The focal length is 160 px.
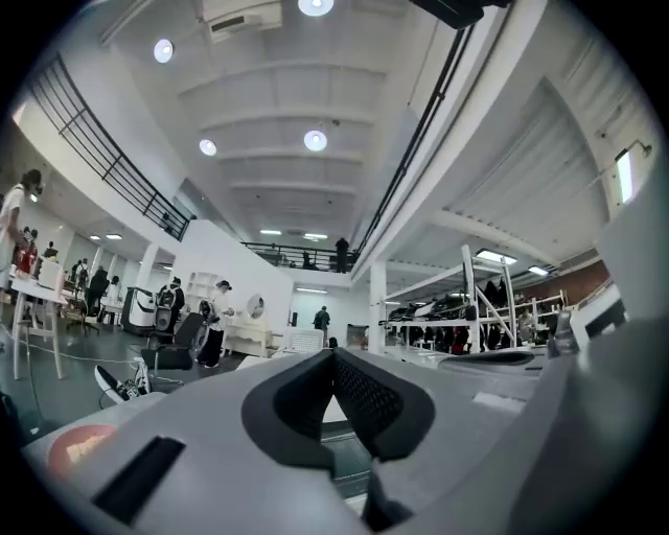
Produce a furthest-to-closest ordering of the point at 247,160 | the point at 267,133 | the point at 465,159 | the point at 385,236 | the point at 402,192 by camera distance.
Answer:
1. the point at 247,160
2. the point at 267,133
3. the point at 385,236
4. the point at 402,192
5. the point at 465,159

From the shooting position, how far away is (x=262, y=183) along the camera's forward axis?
5.162 metres

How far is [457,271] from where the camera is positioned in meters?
1.091

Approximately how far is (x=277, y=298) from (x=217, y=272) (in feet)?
5.526

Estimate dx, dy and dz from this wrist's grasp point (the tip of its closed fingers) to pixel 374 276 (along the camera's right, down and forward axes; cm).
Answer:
(78.5, 9.3, 285.7)

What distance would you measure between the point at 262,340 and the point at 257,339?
12.4cm

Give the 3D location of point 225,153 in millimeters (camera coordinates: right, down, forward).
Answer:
(-3560, -3826, 3905)

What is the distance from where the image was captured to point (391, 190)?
265.1cm

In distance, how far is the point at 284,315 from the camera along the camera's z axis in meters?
3.390

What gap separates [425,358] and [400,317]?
0.629m

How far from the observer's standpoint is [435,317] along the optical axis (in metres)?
1.305

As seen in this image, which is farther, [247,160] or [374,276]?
[247,160]

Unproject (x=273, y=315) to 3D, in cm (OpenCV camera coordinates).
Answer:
(-134.6, 104.1, 334.9)

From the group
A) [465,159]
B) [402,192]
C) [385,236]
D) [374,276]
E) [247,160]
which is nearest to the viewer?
[465,159]

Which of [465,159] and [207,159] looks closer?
[465,159]

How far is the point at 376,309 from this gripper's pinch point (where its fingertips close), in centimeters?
281.3

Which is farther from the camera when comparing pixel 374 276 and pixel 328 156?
pixel 328 156

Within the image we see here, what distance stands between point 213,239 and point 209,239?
14.2cm

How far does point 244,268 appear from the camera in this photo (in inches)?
139.93

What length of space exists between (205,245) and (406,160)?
4.969m

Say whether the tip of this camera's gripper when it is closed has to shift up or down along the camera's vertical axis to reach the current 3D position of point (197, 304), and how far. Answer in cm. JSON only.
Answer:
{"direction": "down", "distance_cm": 81.2}

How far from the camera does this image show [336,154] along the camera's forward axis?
424.2cm

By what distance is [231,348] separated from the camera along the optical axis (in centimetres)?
288.3

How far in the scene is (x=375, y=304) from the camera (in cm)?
277.3

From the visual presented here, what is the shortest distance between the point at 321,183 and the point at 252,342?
5.315 metres

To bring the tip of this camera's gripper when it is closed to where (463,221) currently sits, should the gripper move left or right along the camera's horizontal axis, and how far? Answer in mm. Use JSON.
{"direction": "right", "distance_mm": 1802}

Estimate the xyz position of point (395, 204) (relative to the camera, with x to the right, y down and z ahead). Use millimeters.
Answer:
(813, -845, 1902)
